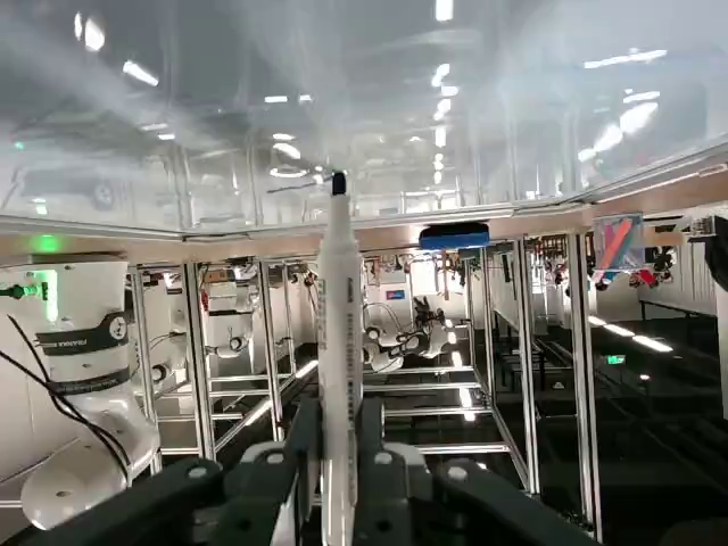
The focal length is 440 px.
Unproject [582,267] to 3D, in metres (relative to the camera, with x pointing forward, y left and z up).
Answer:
(1.226, -0.606, 0.032)

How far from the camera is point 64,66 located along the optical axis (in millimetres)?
79

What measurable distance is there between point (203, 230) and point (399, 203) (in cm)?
14.4

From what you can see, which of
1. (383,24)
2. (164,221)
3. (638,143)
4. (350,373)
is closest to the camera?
(383,24)

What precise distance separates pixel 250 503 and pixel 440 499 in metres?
0.043

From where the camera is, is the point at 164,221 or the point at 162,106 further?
the point at 164,221

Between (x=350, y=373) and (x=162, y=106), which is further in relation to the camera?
(x=350, y=373)

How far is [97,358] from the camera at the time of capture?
2.247ft

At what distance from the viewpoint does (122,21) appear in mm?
68

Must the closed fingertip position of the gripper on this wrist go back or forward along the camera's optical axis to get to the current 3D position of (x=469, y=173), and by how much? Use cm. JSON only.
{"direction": "forward", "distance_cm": 4.5}

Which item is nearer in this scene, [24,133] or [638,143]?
[24,133]

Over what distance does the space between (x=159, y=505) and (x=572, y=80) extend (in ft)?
0.433

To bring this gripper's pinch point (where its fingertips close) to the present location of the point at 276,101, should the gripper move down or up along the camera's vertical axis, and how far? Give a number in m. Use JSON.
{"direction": "up", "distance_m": 0.093}

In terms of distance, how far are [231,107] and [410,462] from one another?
9.7 centimetres

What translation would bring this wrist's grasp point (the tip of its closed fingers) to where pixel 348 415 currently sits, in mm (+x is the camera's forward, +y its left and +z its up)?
(-17, -3, 8)

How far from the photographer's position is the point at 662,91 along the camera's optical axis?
0.112 m

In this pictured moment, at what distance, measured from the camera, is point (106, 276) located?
0.698 meters

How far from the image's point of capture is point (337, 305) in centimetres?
13.5

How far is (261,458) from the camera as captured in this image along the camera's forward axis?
10.7cm

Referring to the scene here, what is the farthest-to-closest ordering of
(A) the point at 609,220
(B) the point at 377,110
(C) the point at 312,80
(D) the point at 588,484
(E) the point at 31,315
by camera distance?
1. (D) the point at 588,484
2. (A) the point at 609,220
3. (E) the point at 31,315
4. (B) the point at 377,110
5. (C) the point at 312,80

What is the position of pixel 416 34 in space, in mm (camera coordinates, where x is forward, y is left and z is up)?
(77, -9, 43)

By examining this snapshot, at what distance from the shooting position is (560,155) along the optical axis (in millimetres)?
177

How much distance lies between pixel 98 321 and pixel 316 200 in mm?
597

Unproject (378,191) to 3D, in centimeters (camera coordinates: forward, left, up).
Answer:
(23.2, -0.6, 4.6)

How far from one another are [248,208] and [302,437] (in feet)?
0.533

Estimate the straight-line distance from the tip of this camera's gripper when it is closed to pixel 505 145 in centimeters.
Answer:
11.4

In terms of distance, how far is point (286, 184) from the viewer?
199mm
